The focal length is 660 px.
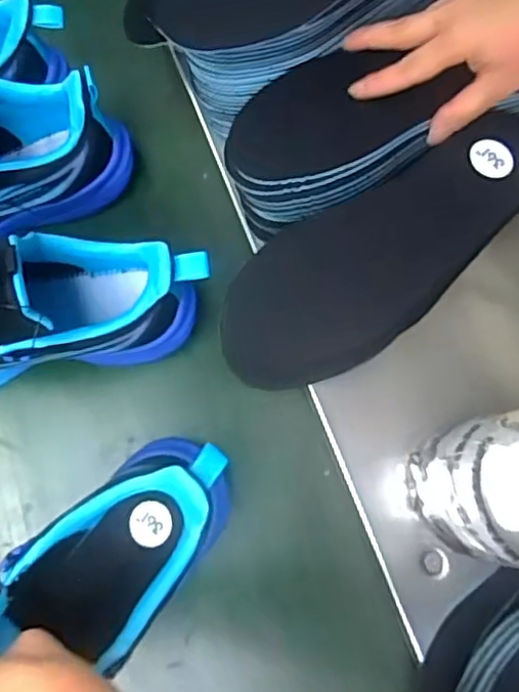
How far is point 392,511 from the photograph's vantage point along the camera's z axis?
599 millimetres

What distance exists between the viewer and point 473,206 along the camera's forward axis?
1.386 ft

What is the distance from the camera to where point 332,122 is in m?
0.412

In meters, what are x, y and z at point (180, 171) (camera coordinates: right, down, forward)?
(-0.068, -0.151, 0.535)

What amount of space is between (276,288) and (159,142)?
20.6 cm

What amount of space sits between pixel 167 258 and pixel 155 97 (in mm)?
239

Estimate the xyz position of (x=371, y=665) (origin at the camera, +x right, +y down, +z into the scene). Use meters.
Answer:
(0.070, 0.203, 0.493)

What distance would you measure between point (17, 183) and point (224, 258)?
17.1cm

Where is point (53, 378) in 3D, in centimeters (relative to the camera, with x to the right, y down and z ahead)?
(-15.5, 1.9, 49.4)

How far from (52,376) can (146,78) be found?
27.5 centimetres

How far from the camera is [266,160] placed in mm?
405

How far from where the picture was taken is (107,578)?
1.480ft

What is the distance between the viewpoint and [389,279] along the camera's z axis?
43.0 centimetres

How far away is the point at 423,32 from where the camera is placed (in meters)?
0.380

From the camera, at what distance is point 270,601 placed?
50.9 centimetres

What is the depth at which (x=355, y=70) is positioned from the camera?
0.415m

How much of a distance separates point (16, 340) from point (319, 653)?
0.296 metres
